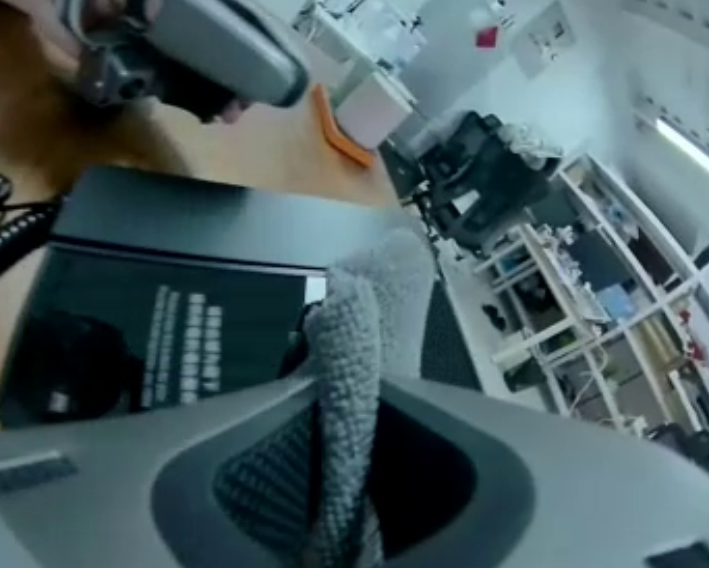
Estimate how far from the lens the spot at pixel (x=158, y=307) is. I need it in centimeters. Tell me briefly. 11.0 cm from the camera.
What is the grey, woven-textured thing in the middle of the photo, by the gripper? A piece of grey cloth
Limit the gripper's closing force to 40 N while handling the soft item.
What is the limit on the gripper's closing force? The closing force is limited to 40 N.
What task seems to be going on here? Handling a cloth over a dark box
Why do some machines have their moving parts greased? Grease reduces friction and wear between the parts.
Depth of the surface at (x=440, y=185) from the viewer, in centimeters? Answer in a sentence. It's about 203.3 cm away.
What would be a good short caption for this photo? Gripper and grey cloth in a cluttered workroom
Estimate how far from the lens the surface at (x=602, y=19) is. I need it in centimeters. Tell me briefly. Maybe 176.3 cm.
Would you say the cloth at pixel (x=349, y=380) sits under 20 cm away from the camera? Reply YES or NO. YES
